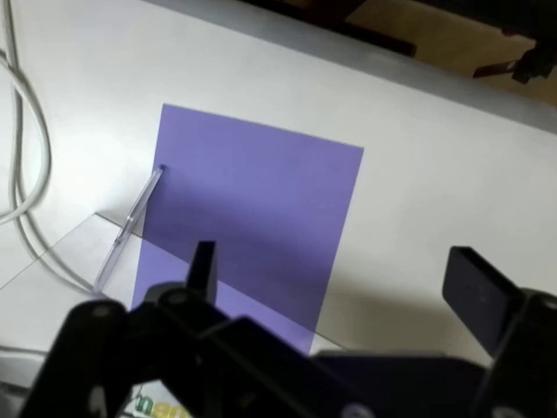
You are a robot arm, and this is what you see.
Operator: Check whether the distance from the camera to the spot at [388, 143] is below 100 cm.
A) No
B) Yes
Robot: B)
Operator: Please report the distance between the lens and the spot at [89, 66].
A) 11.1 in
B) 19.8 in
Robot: B)
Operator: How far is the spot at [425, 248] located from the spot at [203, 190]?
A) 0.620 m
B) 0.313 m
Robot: B)
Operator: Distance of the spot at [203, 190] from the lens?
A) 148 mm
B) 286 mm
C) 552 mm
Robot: C)
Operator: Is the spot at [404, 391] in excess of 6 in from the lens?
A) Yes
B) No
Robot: B)
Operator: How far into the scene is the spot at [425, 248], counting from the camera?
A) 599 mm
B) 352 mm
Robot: A)
